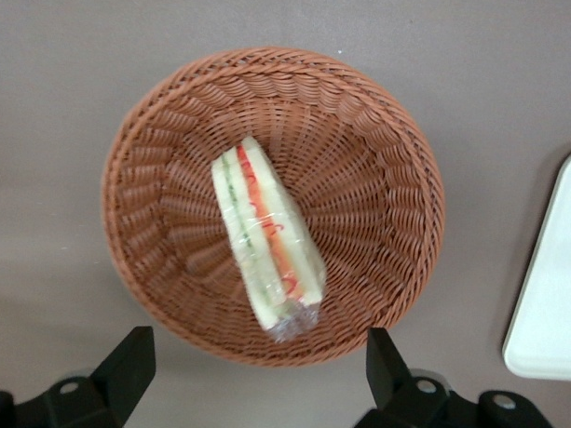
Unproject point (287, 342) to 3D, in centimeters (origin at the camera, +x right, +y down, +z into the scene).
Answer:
(0.2, 13.2, 36.9)

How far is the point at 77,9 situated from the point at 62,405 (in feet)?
1.081

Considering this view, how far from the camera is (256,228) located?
10.74 inches

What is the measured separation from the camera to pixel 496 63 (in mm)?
305

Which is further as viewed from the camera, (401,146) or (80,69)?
(80,69)

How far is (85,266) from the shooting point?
395 millimetres

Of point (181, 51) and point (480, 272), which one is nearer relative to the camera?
point (181, 51)

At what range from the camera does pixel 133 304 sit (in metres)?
0.409

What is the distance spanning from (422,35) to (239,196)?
203mm

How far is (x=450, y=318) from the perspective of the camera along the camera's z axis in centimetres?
39.4

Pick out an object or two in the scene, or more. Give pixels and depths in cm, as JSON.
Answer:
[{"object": "light basket", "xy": [362, 193], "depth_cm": 33.5}, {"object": "tray", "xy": [553, 296], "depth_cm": 37.6}]

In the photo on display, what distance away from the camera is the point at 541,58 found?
30.1 cm

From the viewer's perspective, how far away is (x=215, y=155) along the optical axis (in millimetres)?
329

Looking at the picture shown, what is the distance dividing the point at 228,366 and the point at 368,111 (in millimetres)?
332

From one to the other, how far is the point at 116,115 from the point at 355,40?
0.738ft

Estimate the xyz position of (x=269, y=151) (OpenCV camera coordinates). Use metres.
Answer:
(-0.014, -0.056, 0.325)

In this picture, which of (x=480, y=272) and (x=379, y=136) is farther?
(x=480, y=272)

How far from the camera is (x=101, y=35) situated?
0.314 m
